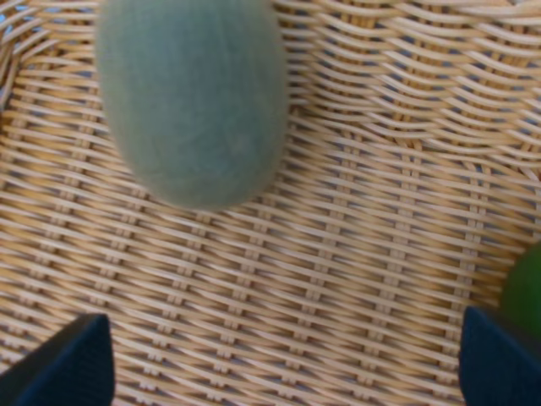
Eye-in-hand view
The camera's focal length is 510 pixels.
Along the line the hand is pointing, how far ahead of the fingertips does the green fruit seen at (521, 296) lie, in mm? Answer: ~49 millimeters.
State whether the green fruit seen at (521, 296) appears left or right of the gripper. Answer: Right.
